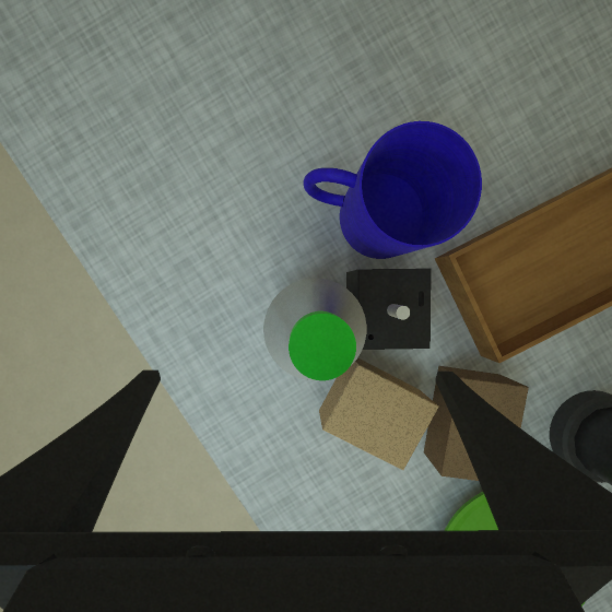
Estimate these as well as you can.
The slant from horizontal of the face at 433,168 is 90°.
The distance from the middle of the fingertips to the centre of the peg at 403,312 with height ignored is 0.08m.
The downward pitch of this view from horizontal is 86°.
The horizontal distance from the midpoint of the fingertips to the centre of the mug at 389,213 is 0.13m.
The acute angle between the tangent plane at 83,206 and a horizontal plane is 0°.
